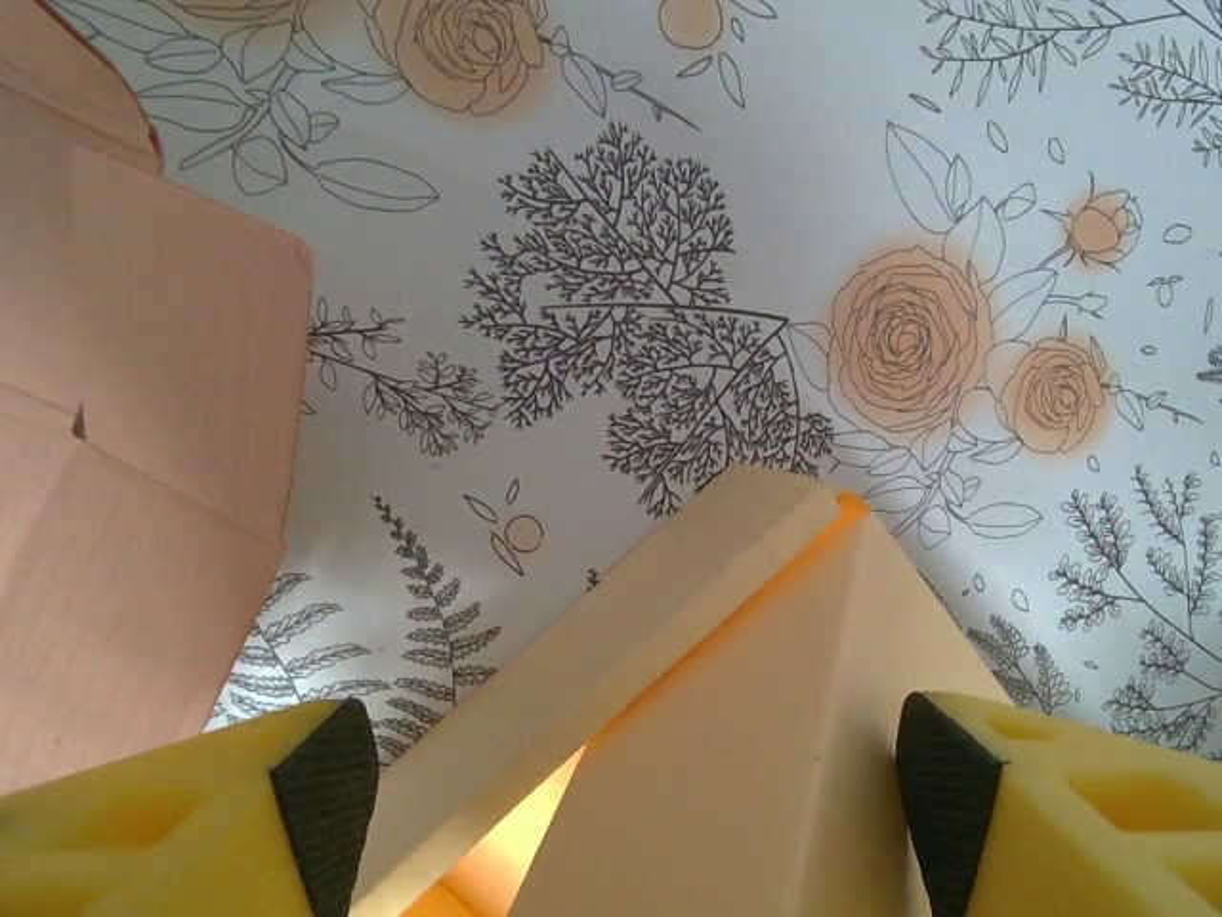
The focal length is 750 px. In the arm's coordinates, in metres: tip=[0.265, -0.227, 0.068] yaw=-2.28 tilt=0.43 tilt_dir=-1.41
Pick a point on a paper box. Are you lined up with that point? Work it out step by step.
Paper box: pixel (764, 726)
Spot straight below the gripper: (595, 673)
Error right in the picture ≈ 0.015 m
Error up in the picture ≈ 0.001 m
Picture right, in the arm's axes = (cos(yaw), sin(yaw)) = (cos(-2.28), sin(-2.28)) = (-0.651, -0.759)
Picture up, in the arm's axes = (-sin(yaw), cos(yaw)) = (0.759, -0.651)
Move = error right × picture right + error up × picture up = 0.015 × (-0.651, -0.759) + 0.001 × (0.759, -0.651) = (-0.009, -0.012) m
Target = tip + move = (0.265, -0.227) + (-0.009, -0.012) = (0.256, -0.239) m
Distance to move = √((-0.009)² + (-0.012)²) = 0.015 m
Lined up (within 0.02 m)? 0.015 < 0.02, so yes
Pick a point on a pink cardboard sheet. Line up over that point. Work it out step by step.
Pink cardboard sheet: pixel (115, 440)
Spot straight below the gripper: (595, 673)
Error right in the picture ≈ -0.067 m
Error up in the picture ≈ 0.037 m
Picture right, in the arm's axes = (cos(yaw), sin(yaw)) = (cos(-2.28), sin(-2.28)) = (-0.651, -0.759)
Picture up, in the arm's axes = (-sin(yaw), cos(yaw)) = (0.759, -0.651)
Move = error right × picture right + error up × picture up = -0.067 × (-0.651, -0.759) + 0.037 × (0.759, -0.651) = (0.072, 0.027) m
Target = tip + move = (0.265, -0.227) + (0.072, 0.027) = (0.337, -0.200) m
Distance to move = √(0.072² + 0.027²) = 0.077 m
Lined up before moving (within 0.02 m)? 0.077 ≥ 0.02, so no
